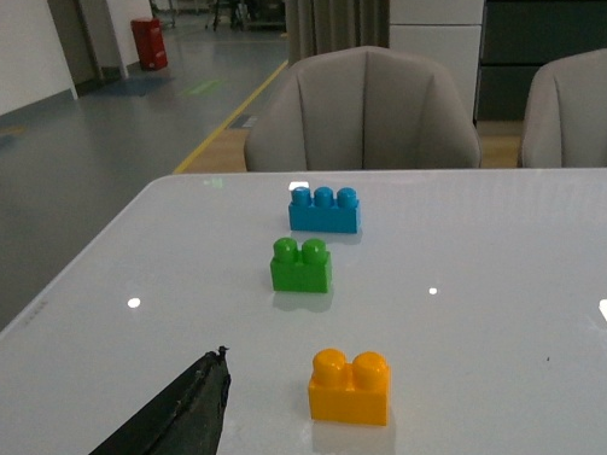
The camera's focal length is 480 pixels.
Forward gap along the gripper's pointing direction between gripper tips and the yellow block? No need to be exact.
Around 8 inches forward.
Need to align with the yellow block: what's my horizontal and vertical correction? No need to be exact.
Move 1 inch left and 9 inches down to align with the yellow block.
